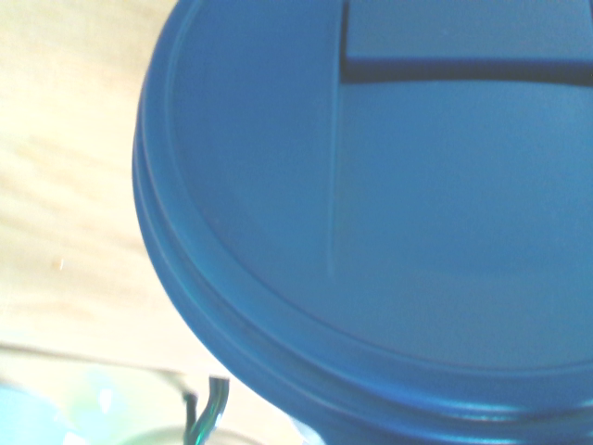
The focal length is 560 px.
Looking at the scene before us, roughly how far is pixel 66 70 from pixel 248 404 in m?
0.308

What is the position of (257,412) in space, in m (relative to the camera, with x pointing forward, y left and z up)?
(0.493, 0.035, -0.170)

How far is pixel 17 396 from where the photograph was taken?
43.1 centimetres

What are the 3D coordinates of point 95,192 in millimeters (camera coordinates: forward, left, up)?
(363, 130, 16)

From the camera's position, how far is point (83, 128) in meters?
0.342

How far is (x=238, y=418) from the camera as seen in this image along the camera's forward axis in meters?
0.493

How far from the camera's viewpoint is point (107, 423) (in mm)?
462

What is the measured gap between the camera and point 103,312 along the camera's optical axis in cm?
40.8

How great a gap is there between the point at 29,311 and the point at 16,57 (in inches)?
7.02

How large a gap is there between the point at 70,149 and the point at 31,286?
10.7 centimetres

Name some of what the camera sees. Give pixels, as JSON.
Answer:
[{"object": "blue lid", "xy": [371, 212]}]

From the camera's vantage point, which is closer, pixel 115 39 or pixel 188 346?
pixel 115 39

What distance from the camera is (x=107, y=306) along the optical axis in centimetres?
40.6

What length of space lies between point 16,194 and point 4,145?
33 millimetres

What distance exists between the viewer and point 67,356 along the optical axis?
1.383ft

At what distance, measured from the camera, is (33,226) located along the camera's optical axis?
36.7cm
